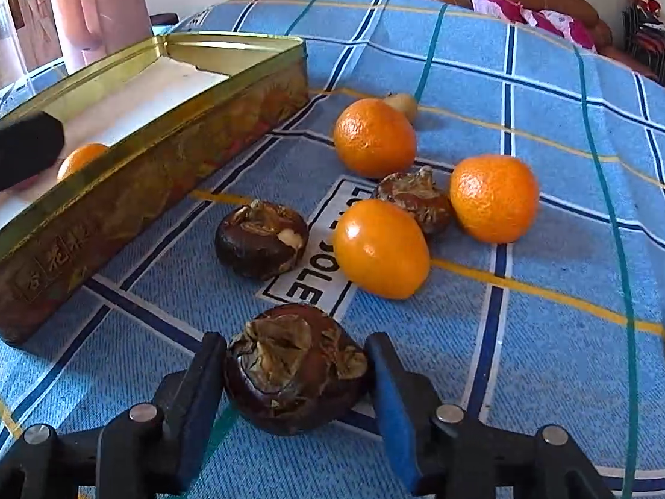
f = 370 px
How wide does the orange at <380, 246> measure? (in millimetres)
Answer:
40 millimetres
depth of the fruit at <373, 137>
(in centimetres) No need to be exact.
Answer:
18 centimetres
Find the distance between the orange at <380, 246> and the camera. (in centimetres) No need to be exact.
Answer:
13 centimetres
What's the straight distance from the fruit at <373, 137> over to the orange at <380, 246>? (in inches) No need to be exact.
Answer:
3 inches
